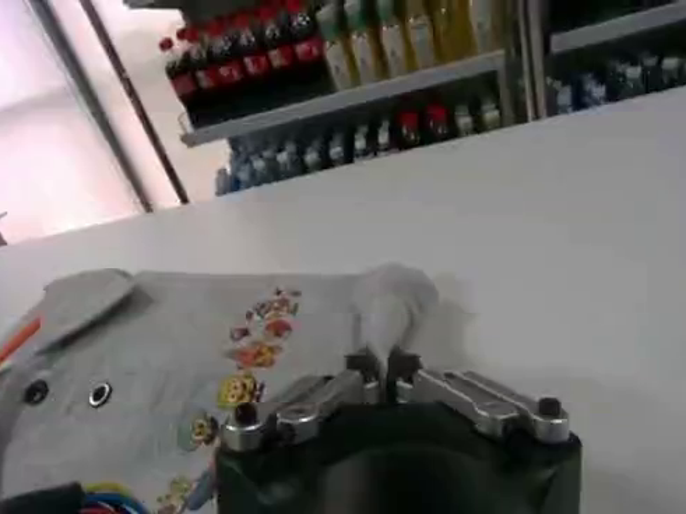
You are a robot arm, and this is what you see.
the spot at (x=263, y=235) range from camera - 16.4 inches.
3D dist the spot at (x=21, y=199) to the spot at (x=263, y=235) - 96.0 inches.
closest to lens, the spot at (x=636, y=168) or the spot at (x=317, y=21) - The spot at (x=636, y=168).
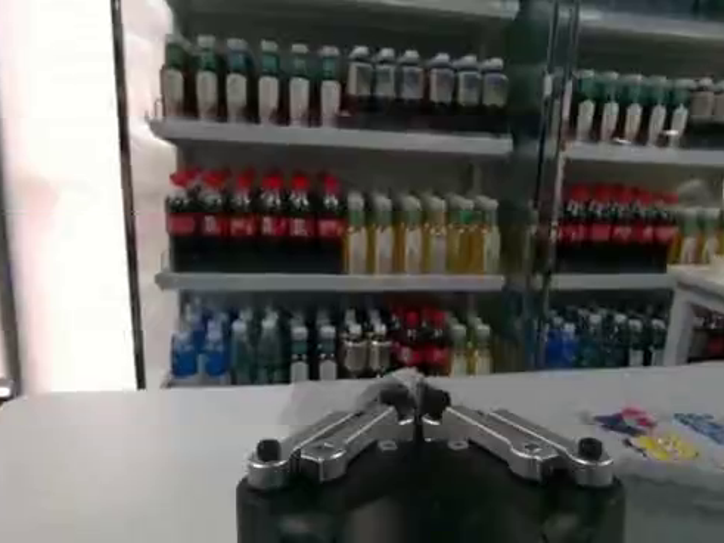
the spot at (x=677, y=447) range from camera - 15.2 inches.
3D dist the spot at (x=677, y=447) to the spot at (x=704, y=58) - 61.5 inches.
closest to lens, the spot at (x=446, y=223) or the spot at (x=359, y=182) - The spot at (x=446, y=223).
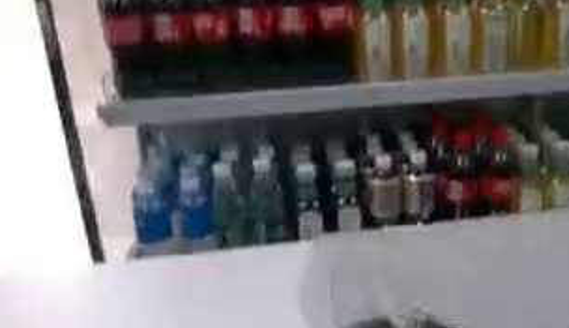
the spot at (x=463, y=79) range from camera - 42.8 inches.
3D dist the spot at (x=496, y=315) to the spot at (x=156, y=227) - 38.1 inches.
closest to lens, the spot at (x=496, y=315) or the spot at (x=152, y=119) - The spot at (x=496, y=315).
